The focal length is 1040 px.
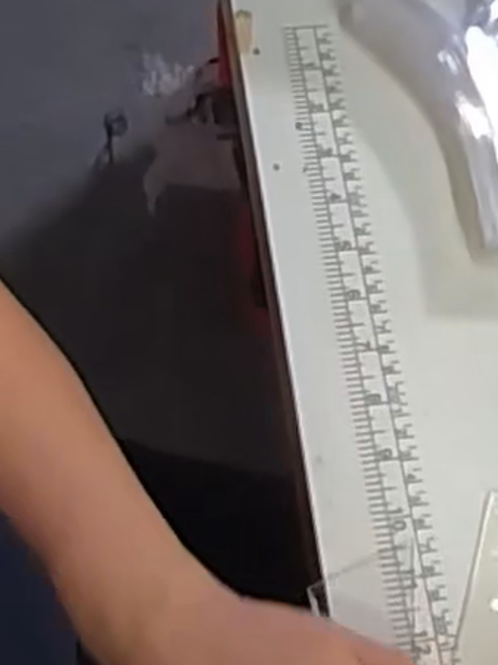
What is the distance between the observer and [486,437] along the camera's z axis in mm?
463

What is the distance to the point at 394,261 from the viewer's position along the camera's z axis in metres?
0.489

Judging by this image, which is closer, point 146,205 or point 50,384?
point 50,384

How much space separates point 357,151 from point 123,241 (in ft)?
2.609

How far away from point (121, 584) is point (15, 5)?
115.3 centimetres

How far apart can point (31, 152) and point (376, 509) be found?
3.258 ft

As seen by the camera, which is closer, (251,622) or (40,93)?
(251,622)

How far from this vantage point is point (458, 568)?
1.449ft

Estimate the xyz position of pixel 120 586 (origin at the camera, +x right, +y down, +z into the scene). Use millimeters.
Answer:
(-49, 96, 400)

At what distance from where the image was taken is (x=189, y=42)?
4.642 ft

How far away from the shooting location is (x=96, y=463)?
42.0 centimetres

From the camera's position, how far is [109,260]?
1298mm

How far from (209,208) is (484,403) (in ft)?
2.499

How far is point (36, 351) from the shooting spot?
0.440 metres

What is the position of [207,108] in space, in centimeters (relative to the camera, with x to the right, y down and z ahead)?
(-4.6, -24.9, 114.7)

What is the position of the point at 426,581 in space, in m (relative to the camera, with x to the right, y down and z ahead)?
(0.075, 0.105, 0.438)

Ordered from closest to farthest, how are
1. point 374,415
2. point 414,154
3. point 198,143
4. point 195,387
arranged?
point 374,415
point 414,154
point 198,143
point 195,387

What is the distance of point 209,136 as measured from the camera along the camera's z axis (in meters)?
1.159

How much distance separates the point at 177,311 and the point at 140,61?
371 mm

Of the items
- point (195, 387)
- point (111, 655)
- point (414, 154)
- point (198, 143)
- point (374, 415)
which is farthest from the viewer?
point (195, 387)

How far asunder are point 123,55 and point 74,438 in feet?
3.561

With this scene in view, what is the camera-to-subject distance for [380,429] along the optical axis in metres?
0.461
